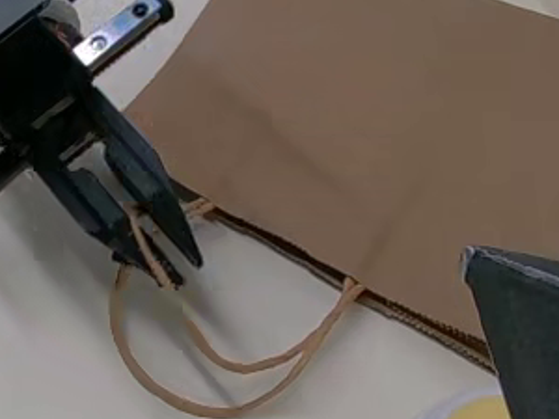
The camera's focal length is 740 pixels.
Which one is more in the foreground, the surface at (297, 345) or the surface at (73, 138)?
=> the surface at (73, 138)
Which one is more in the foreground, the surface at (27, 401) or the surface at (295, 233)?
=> the surface at (27, 401)
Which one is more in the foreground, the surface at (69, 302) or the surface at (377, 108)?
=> the surface at (69, 302)
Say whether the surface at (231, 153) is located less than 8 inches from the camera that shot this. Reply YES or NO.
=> NO
